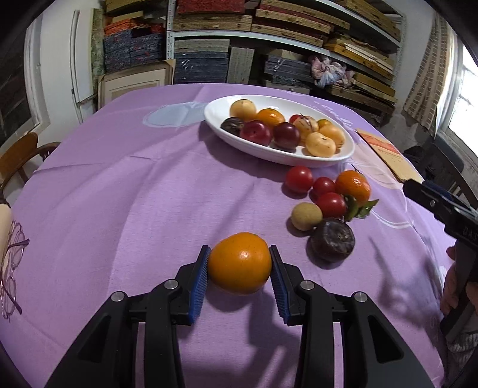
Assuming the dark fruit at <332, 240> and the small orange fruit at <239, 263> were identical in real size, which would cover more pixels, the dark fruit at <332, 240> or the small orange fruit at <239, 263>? the small orange fruit
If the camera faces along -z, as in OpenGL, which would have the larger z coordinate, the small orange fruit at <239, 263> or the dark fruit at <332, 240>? the small orange fruit
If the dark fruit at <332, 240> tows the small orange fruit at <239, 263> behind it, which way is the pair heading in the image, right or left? right
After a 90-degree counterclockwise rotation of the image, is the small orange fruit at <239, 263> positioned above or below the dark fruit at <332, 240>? below
